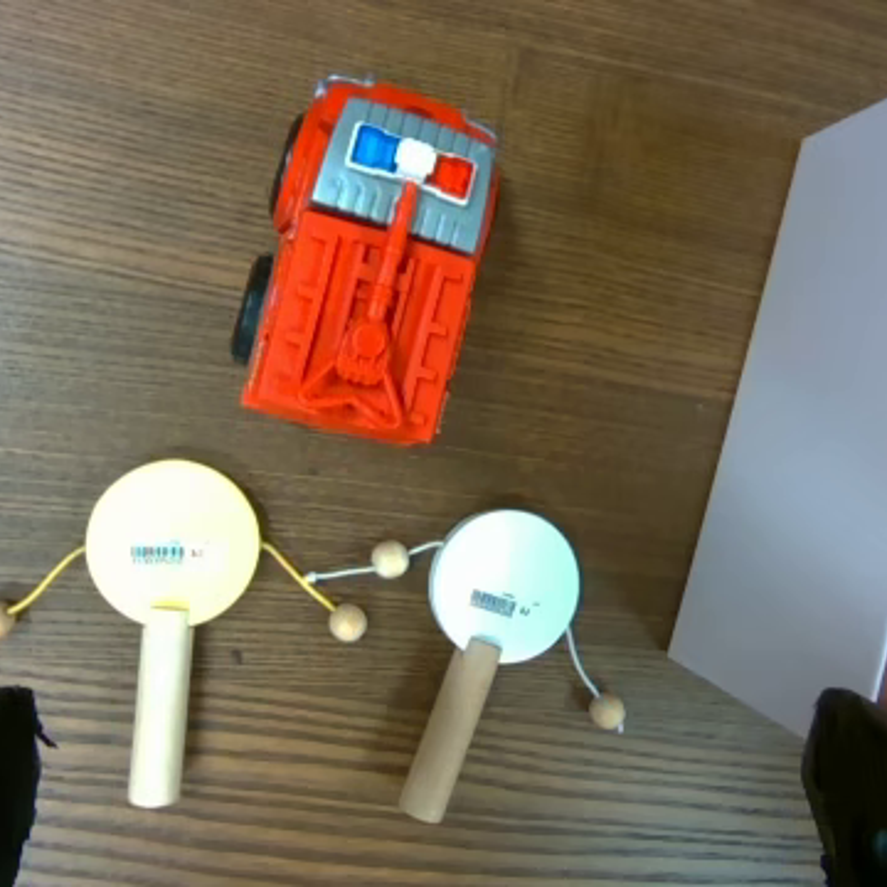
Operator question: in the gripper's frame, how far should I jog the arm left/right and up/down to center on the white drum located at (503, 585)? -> The sideways and vertical offset from the gripper's axis to the white drum located at (503, 585) is 2.5 centimetres right and 8.2 centimetres down.
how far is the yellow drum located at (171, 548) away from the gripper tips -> I estimate 16.0 centimetres.
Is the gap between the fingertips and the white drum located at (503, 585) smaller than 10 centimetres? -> No.
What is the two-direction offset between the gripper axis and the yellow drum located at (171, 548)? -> The gripper should go 7.5 centimetres left and 5.9 centimetres down.
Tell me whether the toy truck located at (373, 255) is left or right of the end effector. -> Confirmed: left.
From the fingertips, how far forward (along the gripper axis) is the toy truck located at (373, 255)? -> Roughly 11.7 centimetres.
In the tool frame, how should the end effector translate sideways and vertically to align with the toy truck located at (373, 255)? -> Aligning the claw with the toy truck located at (373, 255) in the gripper's own frame takes 1.2 centimetres left and 3.0 centimetres up.
